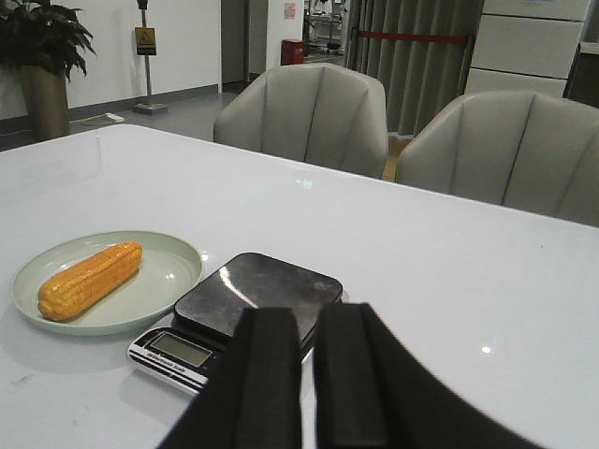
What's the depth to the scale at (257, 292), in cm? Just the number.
48.2
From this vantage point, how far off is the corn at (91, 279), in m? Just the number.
0.482
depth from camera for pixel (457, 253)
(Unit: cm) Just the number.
67.2
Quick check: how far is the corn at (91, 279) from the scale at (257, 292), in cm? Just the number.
17.3
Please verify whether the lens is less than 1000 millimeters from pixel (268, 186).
yep
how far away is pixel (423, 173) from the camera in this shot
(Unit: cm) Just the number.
111.0
